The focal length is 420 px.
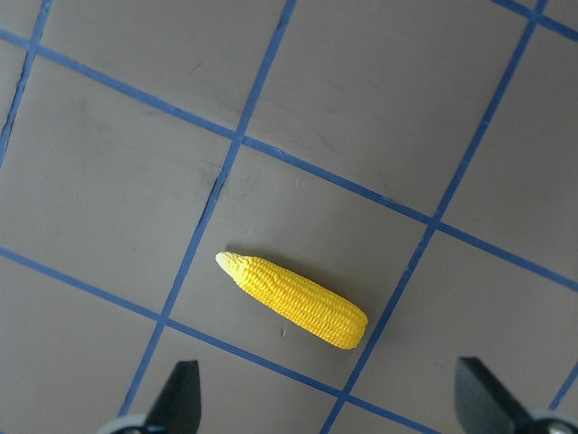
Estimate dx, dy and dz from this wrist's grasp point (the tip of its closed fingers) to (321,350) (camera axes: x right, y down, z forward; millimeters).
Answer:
(22, 103, 344)

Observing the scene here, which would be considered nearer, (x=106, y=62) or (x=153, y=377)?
(x=106, y=62)

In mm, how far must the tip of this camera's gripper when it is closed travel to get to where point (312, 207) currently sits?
321

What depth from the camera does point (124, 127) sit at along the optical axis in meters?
0.463

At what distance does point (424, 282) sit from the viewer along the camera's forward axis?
486 mm

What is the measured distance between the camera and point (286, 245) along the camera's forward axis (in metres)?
0.483

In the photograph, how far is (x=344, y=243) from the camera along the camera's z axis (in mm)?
481

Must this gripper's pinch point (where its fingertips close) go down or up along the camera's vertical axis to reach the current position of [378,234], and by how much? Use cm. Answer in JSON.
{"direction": "up", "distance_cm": 3.8}

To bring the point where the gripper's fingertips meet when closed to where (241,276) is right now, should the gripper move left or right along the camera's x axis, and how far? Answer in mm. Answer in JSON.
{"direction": "left", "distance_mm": 67}

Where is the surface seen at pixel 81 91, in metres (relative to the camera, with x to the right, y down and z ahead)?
(-0.232, -0.136, 0.457)

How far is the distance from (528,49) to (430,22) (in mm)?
108

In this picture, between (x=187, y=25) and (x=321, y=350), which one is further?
(x=321, y=350)

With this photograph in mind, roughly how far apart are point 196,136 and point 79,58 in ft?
0.490

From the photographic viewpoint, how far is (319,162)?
18.29 inches

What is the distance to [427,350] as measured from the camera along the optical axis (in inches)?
19.71

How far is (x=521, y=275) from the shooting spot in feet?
1.579

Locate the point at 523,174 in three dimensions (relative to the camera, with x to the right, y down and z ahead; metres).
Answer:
(0.255, -0.047, 0.461)

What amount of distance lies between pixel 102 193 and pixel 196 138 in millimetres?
126

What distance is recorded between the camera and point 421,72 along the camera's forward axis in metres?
0.445

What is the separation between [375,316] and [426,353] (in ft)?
0.257

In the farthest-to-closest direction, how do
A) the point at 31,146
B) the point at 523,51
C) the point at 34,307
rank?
the point at 34,307
the point at 31,146
the point at 523,51

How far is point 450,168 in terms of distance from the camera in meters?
0.462

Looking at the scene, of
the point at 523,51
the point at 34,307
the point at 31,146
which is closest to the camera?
the point at 523,51

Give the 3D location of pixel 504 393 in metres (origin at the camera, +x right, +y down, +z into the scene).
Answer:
(0.060, 0.051, 0.119)

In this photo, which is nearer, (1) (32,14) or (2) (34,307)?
(1) (32,14)

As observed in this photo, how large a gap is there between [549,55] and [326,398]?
0.462m
